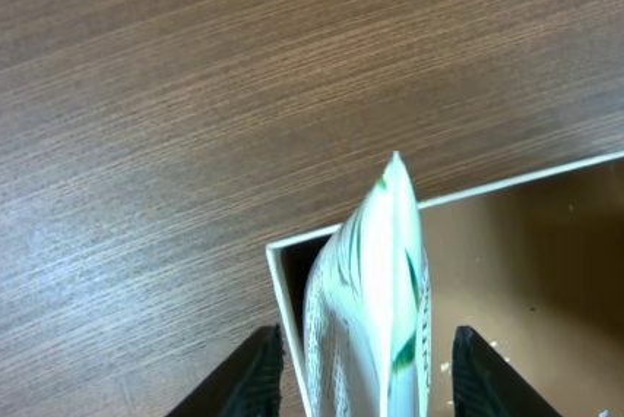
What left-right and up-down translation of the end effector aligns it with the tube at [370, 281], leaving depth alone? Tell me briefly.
Correction is 1 mm right and 22 mm up.
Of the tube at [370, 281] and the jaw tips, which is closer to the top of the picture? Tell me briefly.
The tube at [370, 281] is closer to the top edge than the jaw tips.
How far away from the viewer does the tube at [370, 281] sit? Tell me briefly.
Looks like 80 mm.
